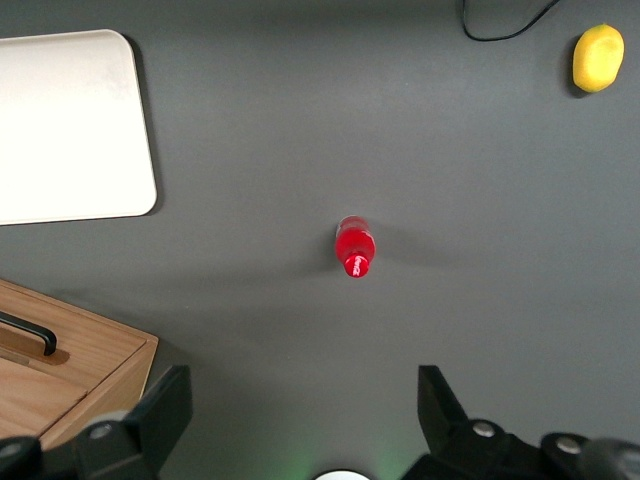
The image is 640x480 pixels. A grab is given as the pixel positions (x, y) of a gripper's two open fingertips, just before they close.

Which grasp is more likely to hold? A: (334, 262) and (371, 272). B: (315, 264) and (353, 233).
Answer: A

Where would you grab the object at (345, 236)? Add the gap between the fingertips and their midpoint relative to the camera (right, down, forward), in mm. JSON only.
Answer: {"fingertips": [[327, 272], [384, 240]], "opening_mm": 77, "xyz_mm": [36, 19, 452]}

